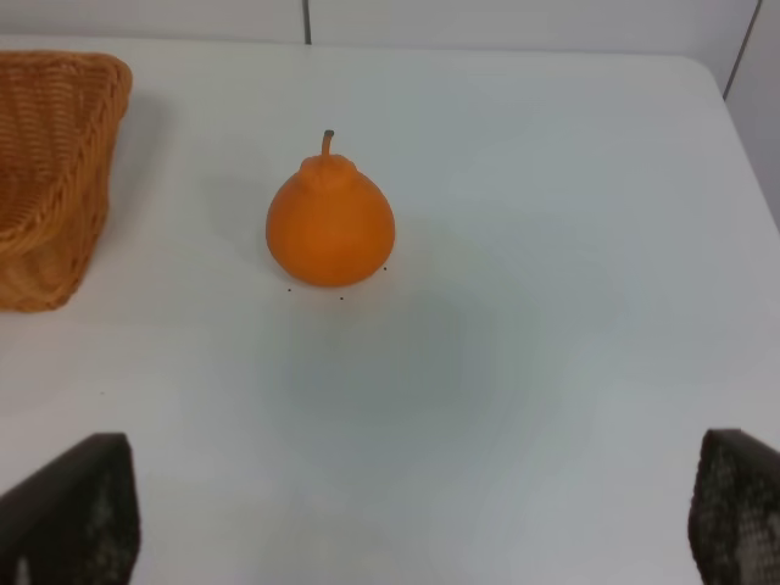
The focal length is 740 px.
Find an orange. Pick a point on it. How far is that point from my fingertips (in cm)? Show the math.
Where the fingertips would meet: pixel (407, 478), depth ≈ 12.0 cm
Orange: pixel (330, 223), depth ≈ 45.5 cm
Forward = object depth - fingertip depth = 45.5 - 12.0 = 33.5 cm
Right of the fingertips ≈ -4.0 cm
Down from the fingertips ≈ -7.3 cm
Total distance = √(forward² + right² + down²) = √(33.5² + (-4.0)² + (-7.3)²) = 34.5 cm
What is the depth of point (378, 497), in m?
0.40
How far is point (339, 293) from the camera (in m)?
0.49
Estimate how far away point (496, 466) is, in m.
0.41
